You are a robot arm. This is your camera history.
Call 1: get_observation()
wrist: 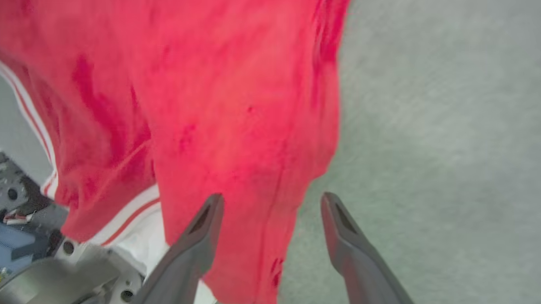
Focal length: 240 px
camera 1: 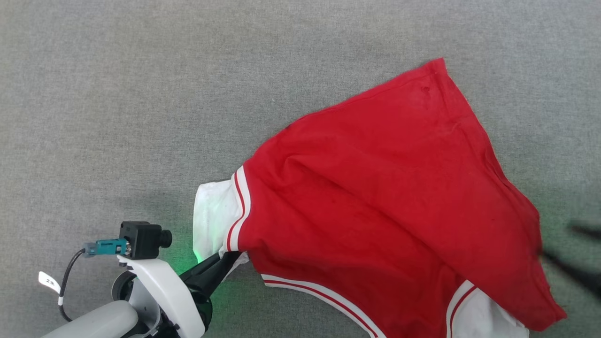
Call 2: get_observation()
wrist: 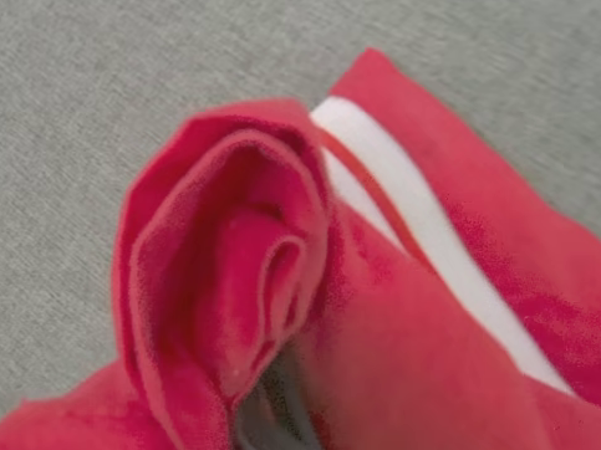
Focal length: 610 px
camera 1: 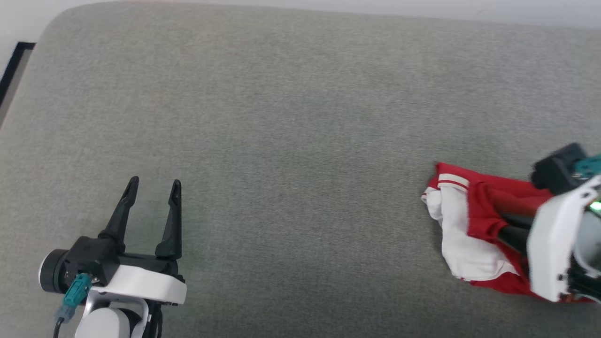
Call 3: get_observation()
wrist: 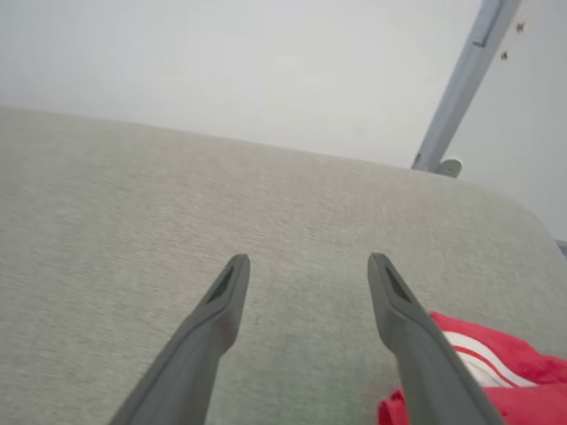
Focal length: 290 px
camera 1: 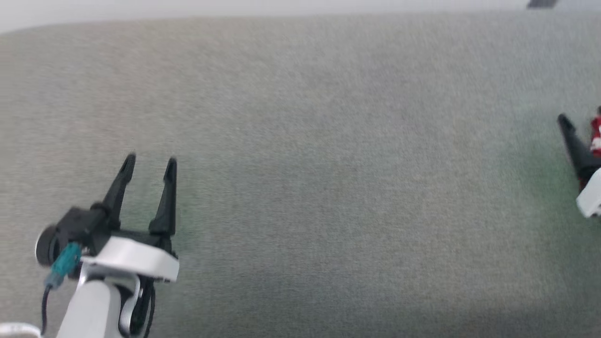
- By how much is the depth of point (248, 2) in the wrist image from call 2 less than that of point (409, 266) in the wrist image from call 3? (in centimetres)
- 6.2 cm
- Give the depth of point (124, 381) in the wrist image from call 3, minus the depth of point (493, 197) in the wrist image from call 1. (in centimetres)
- 2.4 cm
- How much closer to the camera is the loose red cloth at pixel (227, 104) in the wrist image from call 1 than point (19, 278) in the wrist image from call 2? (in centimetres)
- 2.8 cm
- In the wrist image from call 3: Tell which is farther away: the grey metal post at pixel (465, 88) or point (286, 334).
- The grey metal post at pixel (465, 88)
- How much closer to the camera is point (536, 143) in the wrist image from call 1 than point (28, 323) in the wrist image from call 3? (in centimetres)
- 4.4 cm
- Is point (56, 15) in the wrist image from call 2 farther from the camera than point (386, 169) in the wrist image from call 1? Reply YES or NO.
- YES
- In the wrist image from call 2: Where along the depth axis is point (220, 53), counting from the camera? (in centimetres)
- 18.7 cm
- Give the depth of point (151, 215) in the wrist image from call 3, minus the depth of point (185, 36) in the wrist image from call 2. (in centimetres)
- 6.9 cm
